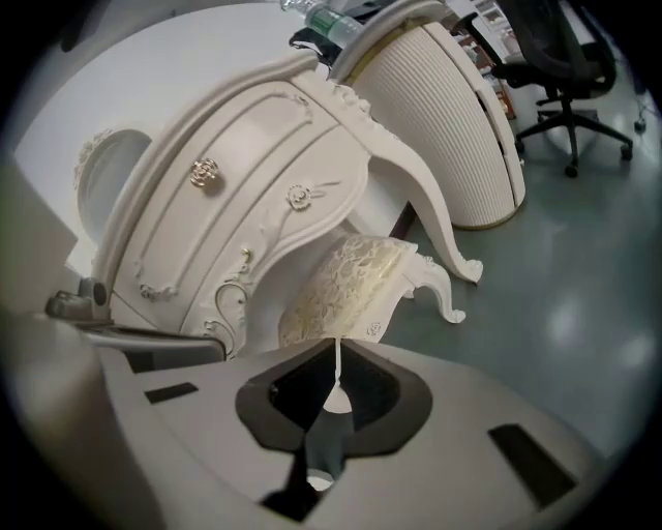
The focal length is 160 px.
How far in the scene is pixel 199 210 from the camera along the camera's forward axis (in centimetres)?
13.8

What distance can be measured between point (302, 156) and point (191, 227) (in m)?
0.15

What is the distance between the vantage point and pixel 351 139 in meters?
0.20

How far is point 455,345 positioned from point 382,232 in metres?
0.58

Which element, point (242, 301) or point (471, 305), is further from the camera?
point (471, 305)

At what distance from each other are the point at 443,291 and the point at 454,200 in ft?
1.36

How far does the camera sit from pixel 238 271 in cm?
16.5

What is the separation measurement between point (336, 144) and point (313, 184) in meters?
0.08

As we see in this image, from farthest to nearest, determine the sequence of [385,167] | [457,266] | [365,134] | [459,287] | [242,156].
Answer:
[459,287]
[457,266]
[385,167]
[365,134]
[242,156]

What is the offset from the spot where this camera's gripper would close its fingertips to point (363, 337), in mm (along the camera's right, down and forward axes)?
(55, 72, 143)

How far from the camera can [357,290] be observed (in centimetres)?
25.4

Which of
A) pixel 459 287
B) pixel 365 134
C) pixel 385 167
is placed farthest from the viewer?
pixel 459 287

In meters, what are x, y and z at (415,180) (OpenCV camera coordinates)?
(0.153, -0.161, 0.261)

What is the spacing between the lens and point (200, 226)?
142mm

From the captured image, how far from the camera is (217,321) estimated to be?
0.16 m

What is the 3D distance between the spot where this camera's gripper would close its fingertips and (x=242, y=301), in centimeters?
12.4

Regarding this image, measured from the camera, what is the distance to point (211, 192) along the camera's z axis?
0.457 feet

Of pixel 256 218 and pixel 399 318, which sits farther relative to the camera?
pixel 399 318

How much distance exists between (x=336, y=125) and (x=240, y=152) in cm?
14.6

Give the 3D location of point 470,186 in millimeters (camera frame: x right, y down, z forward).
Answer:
(456, -262, 402)

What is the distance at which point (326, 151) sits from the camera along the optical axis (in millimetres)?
180

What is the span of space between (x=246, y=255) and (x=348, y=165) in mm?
176

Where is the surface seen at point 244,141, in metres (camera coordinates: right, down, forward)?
(-0.103, -0.140, 0.136)

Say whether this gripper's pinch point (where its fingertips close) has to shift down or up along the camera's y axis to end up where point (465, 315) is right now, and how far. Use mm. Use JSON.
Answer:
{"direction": "down", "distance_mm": 112}

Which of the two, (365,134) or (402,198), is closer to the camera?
(365,134)

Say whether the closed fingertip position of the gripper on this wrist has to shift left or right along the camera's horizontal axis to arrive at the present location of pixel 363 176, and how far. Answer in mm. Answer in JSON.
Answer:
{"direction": "right", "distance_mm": 48}

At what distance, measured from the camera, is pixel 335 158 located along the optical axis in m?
0.19
